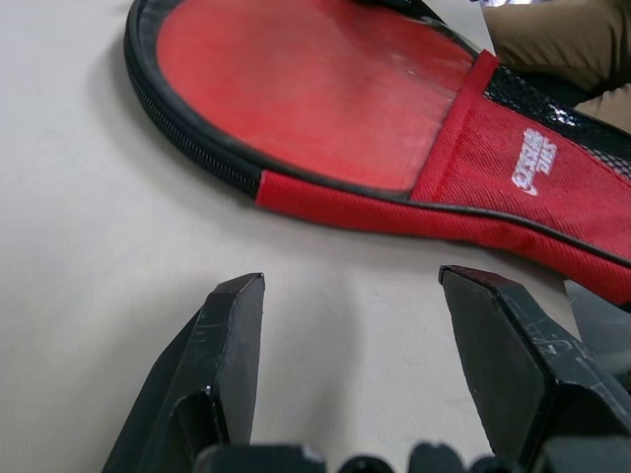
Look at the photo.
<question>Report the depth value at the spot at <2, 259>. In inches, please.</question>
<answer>4.3</answer>
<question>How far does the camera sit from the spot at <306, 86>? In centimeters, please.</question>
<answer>17.2</answer>
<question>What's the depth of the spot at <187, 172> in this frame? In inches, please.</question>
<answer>5.7</answer>
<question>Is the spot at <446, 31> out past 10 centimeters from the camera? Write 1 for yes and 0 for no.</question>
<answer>1</answer>
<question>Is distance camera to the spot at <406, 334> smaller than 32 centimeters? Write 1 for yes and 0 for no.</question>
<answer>1</answer>
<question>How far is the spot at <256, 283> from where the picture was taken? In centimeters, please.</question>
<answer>9.6</answer>
